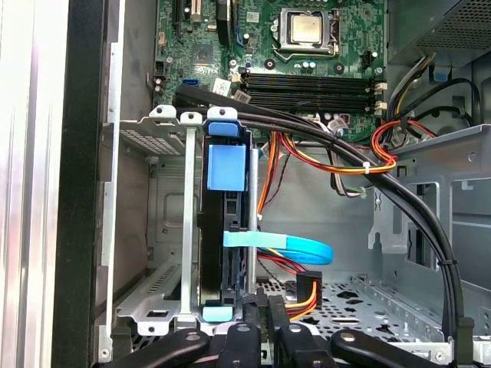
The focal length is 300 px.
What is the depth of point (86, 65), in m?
0.155
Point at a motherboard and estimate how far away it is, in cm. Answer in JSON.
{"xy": [299, 57], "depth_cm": 32.2}
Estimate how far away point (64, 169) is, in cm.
15.2
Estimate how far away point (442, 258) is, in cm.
20.1
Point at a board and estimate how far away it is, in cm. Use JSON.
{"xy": [362, 27], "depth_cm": 32.8}
